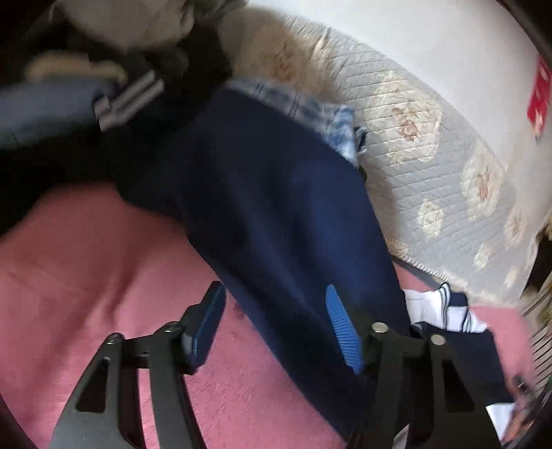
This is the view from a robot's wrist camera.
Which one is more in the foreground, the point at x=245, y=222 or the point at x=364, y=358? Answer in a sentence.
From the camera's viewpoint, the closer of the point at x=245, y=222 and the point at x=364, y=358 is the point at x=364, y=358.
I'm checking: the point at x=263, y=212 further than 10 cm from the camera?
yes
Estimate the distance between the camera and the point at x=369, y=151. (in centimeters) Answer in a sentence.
The distance from the camera to the point at x=369, y=151 is 37.2 cm.
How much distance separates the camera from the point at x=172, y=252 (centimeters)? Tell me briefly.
The camera depth at the point at x=172, y=252 is 16.8 cm.
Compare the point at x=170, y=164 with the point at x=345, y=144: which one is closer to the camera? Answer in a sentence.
Of the point at x=170, y=164 and the point at x=345, y=144, the camera is closer to the point at x=170, y=164.
